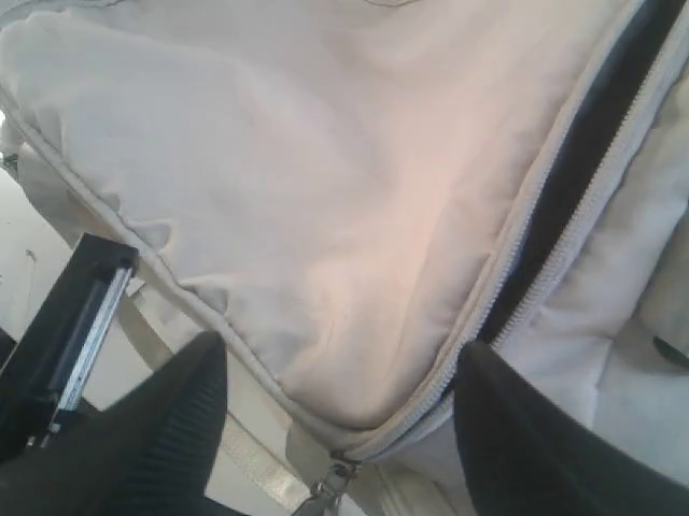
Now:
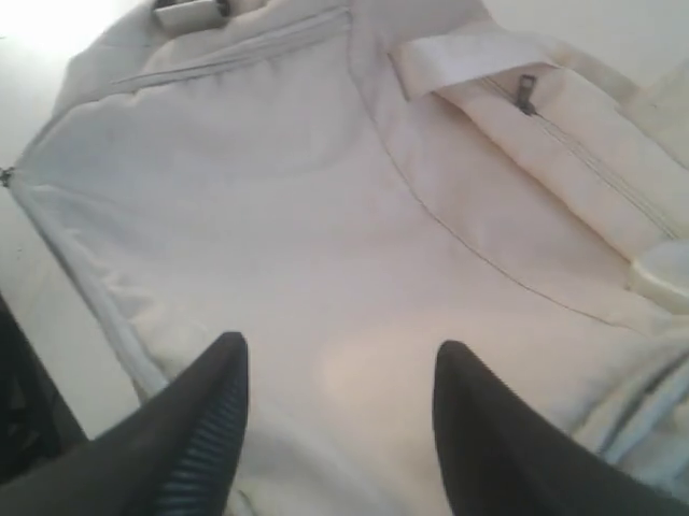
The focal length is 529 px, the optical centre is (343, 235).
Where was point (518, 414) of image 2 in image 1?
on the gripper
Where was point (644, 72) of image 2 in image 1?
out of view
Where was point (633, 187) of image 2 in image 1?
out of view
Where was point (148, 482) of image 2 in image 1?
on the gripper
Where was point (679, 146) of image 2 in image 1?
out of view
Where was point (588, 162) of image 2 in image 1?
out of view
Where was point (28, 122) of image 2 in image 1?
out of view
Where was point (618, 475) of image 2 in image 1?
on the gripper
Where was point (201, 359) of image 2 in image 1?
on the gripper
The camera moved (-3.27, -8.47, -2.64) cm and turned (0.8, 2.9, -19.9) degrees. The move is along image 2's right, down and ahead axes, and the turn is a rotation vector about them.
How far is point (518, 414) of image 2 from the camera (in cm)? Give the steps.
Match in image 1: it moves with the camera, so can't triangulate
Depth ≈ 8.7 cm
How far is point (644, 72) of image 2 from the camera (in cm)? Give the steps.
Match in image 1: out of view, so can't triangulate
Depth ≈ 44.1 cm
